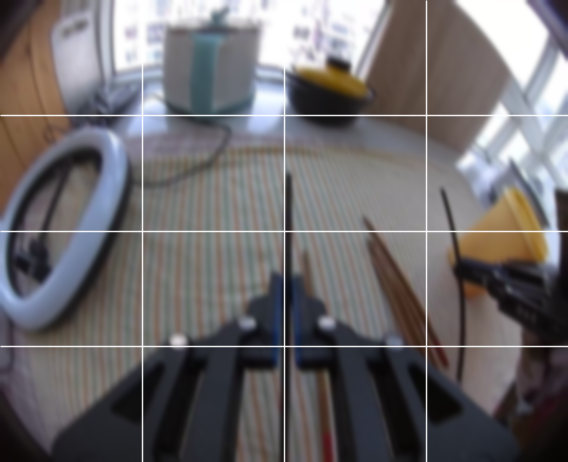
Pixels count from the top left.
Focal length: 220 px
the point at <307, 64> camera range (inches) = 12.2
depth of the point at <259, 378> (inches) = 5.5
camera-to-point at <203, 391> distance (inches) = 1.8
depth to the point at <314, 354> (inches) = 2.7
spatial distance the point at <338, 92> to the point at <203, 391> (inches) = 14.6
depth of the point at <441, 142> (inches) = 21.3
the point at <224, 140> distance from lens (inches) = 10.8
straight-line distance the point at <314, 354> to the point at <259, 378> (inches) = 4.1
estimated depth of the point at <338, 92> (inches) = 11.5
